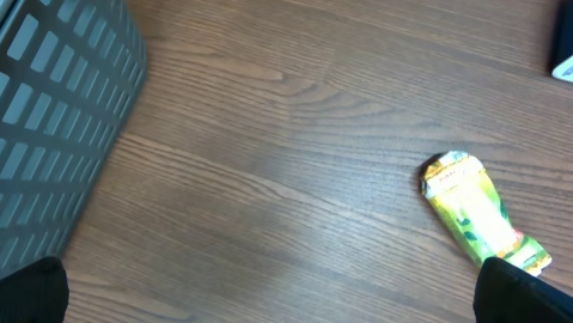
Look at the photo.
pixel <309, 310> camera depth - 16.6 in
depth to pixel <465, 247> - 16.2 in
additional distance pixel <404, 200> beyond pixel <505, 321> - 14.0 in
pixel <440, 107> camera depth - 17.7 in
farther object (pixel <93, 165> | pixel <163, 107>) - Pixel <163, 107>
